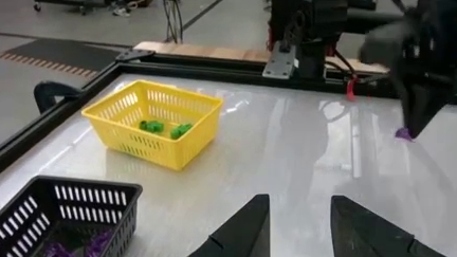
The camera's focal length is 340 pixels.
The yellow basket seen at (146, 101) is roughly 164 millimeters across.
The yellow basket seen at (146, 101) and the black basket seen at (64, 209) differ in depth, and the closer of them is the black basket.
Going straight from the yellow basket seen at (146, 101) to the black basket seen at (64, 209) covers 218 millimeters.
